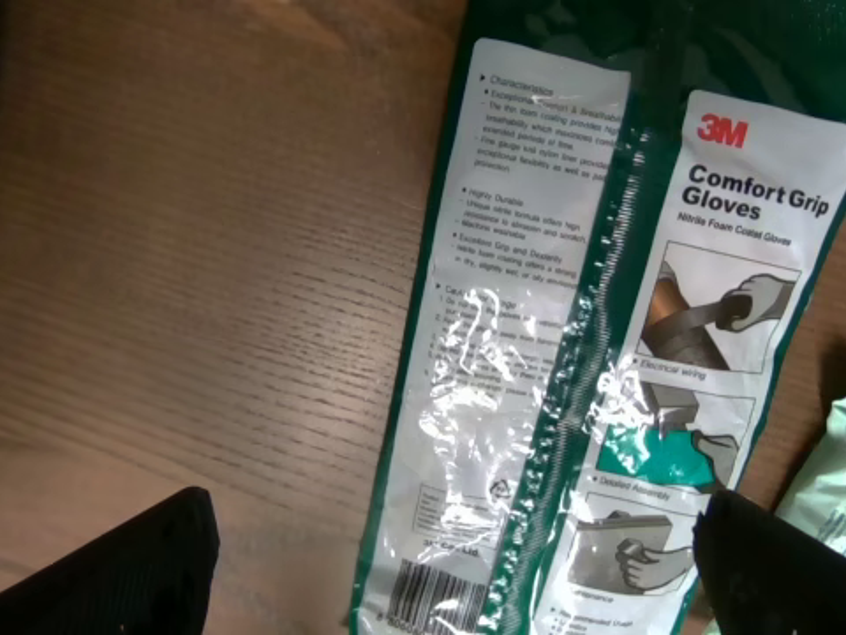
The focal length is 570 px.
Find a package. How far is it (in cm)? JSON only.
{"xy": [665, 124], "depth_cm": 17.8}
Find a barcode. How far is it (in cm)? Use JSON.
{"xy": [434, 600], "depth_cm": 22.8}
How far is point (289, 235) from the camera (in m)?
0.207
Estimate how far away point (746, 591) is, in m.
0.079
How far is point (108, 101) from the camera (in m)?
0.198
